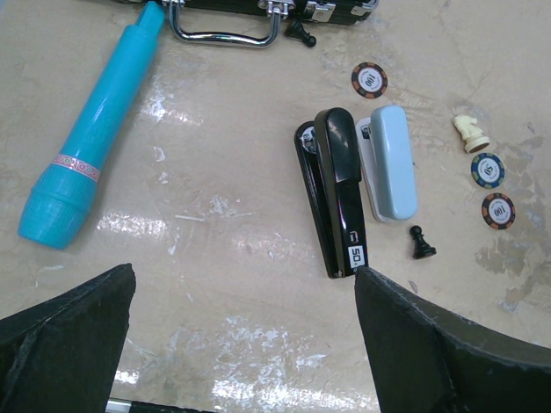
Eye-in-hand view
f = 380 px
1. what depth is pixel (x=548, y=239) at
16.5 in.
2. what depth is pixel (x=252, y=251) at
13.7 in.
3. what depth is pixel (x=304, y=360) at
13.5 in.
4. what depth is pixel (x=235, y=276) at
13.4 in.
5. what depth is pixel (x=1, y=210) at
12.1 in.
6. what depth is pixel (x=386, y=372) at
4.4 in.
